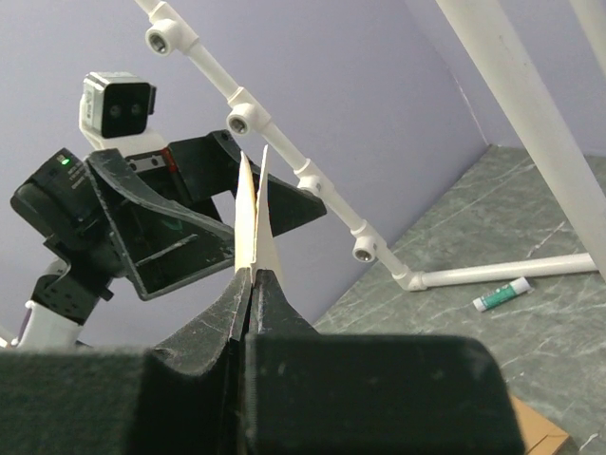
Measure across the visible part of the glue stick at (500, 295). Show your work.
Physical size ≈ 8.0 cm
Opposite edges: (476, 307), (527, 283)
Size in the image = √((527 - 476)² + (307 - 283)²) = 56 px
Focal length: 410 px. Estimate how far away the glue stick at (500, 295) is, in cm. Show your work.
Distance = focal length × physical size / size in the image = 410 × 8.0 / 56 = 58.6 cm
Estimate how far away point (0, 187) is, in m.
0.731
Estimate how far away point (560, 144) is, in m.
0.255
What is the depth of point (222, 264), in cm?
24.0
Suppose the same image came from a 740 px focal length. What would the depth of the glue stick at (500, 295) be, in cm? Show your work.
Distance = focal length × physical size / size in the image = 740 × 8.0 / 56 = 105.7 cm
